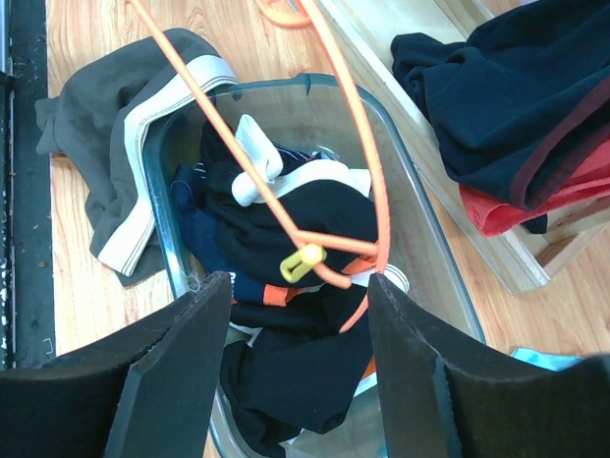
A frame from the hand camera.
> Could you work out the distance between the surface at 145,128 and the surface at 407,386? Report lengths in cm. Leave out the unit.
33.8
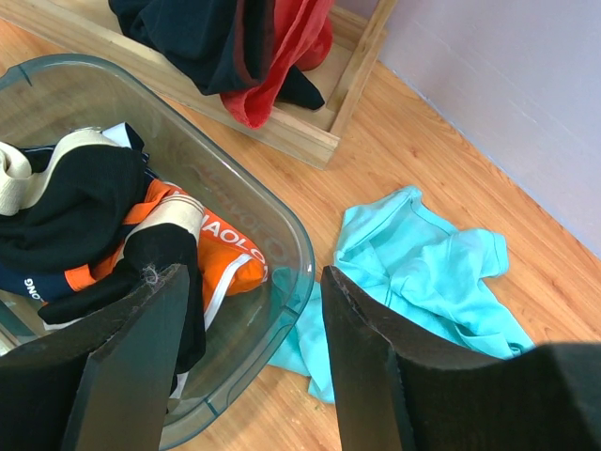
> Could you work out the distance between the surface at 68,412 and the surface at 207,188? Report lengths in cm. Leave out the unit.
40.7
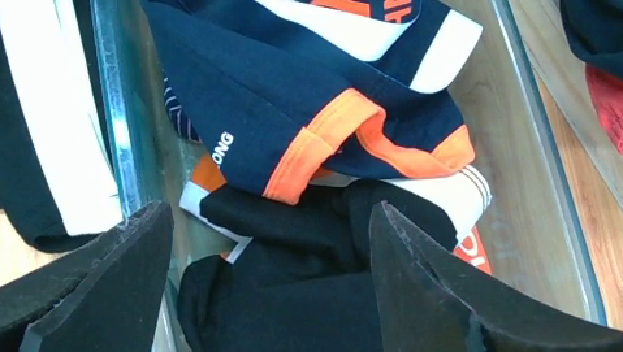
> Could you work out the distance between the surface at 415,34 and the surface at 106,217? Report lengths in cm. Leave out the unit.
20.7
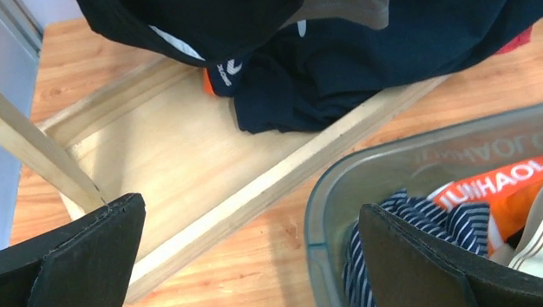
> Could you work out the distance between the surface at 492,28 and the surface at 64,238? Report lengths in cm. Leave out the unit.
38.5
